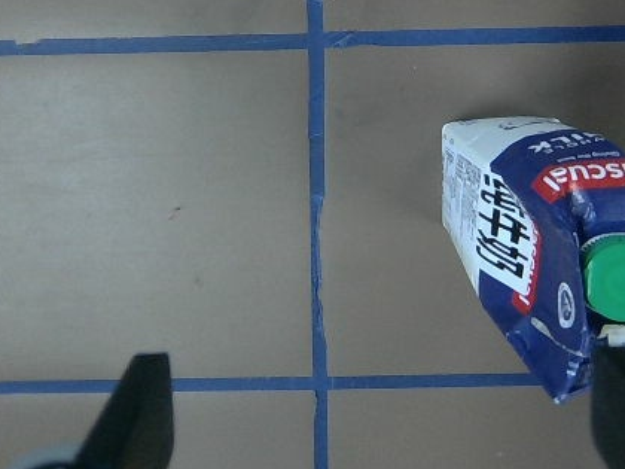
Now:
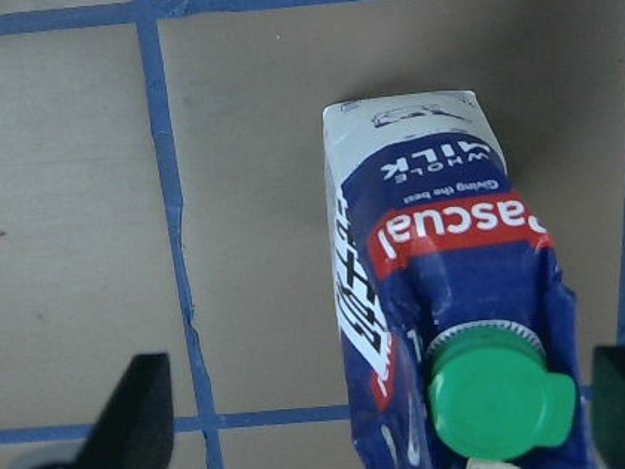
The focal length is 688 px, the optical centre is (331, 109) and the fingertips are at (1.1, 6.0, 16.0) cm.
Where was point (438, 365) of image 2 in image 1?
[590, 256]
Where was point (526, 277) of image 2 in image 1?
out of view
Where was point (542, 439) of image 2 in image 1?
out of view
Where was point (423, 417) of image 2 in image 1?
[581, 290]
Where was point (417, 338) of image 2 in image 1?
[577, 238]
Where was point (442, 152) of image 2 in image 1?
[573, 137]
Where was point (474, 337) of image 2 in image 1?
[613, 241]
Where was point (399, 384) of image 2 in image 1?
[542, 292]
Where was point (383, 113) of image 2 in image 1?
[506, 123]
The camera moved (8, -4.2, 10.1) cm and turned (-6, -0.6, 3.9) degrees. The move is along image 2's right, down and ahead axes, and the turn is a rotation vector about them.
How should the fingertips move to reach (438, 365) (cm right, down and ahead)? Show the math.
In image 1: (590, 256)
Lens distortion: small
With the camera's turn undone = (590, 256) rotated by (6, 0.6, -3.9) degrees = (601, 165)
Shift in y = 165 − 365 = -200 px
Pixels from centre = 165 − 109 = 56 px
Depth = (focal length × move down − pixels from centre × move ahead) / shift = (688 × (-4.2) − 56 × 10.1) / (-200) = (-2889.6 − 565.6) / (-200) = -3455.2 / (-200) = 17.3 cm
Right of the camera = (x − centre x) × depth / focal length = (438 − 331) × 17.3 / 688 = 2.7 cm
Down from the camera = (y − centre y) × depth / focal length = (365 − 109) × 17.3 / 688 = 6.4 cm
From the fingertips = (right, down, depth) − fingertips = (2.7, 6.4, 17.3) − (1.1, 6.0, 16.0) = (1.6, 0.4, 1.3) cm
Between the fingers? maybe
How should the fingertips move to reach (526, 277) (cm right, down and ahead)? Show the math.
In image 1: out of view, so can't triangulate
Estimated depth ≈ 17.7 cm
Right of the camera = (x − centre x) × depth / focal length = (526 − 331) × 17.7 / 688 = 5.0 cm
Down from the camera = (y − centre y) × depth / focal length = (277 − 109) × 17.7 / 688 = 4.3 cm
From the fingertips = (right, down, depth) − fingertips = (5.0, 4.3, 17.7) − (1.1, 6.0, 16.0) = (3.9, -1.7, 1.7) cm
Between the fingers? no
